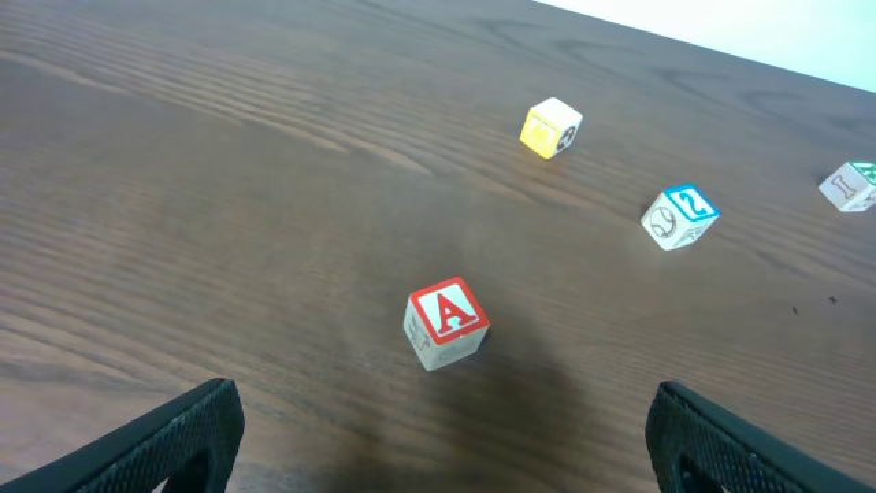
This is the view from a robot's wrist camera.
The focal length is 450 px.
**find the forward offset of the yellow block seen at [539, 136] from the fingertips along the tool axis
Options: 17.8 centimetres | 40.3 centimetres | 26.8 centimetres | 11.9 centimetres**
26.8 centimetres

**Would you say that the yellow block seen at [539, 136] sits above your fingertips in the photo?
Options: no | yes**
yes

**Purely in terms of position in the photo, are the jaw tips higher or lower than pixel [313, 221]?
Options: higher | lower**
lower

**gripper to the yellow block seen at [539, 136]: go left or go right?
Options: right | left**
right

